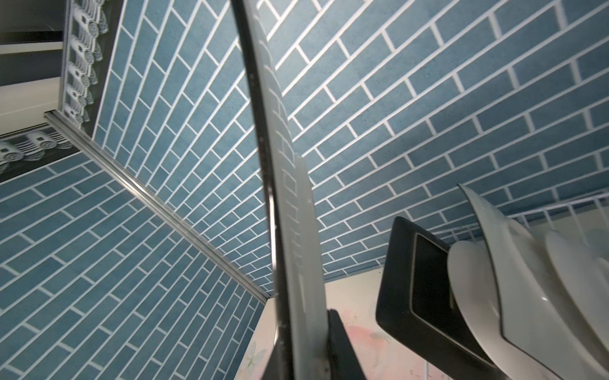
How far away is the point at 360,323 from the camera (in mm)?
547

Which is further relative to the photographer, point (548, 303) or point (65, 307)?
point (65, 307)

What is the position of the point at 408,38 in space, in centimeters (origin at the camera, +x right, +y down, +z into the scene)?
(16.0, -24.5, 34.8)

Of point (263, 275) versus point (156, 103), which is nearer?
point (156, 103)

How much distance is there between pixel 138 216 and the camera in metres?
0.75

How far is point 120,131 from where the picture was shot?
2.152 ft

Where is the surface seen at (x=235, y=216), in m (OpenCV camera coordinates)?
(-0.253, 0.058, 0.732)

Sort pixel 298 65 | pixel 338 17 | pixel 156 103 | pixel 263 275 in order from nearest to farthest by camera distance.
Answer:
pixel 338 17
pixel 298 65
pixel 156 103
pixel 263 275

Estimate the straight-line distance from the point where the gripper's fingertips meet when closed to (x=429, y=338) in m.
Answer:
0.27

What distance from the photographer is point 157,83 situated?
521 mm

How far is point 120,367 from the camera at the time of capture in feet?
1.91

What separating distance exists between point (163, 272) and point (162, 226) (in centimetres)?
15.7

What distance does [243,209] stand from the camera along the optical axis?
697 mm

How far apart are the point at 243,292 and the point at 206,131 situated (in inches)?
25.59

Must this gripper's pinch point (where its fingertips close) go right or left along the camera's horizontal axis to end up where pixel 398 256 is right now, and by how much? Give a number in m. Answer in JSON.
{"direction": "right", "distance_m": 0.143}

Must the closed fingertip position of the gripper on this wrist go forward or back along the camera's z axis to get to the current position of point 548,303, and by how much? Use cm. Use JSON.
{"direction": "forward", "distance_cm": 10.4}

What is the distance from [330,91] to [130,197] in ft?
2.56

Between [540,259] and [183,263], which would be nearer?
[540,259]

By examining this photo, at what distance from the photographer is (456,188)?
46.4 centimetres

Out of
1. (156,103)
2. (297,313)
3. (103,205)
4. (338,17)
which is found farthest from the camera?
(103,205)

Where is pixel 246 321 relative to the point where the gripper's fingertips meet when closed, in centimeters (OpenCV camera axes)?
(-25.9, 42.5, 79.0)

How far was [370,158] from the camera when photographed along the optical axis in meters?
0.48

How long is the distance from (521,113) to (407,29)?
0.771 ft

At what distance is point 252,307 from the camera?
927 millimetres

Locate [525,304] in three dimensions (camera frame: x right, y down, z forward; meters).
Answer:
(0.196, 0.089, 0.193)

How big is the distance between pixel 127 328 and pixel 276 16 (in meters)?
0.84

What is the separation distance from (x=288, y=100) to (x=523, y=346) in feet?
1.55
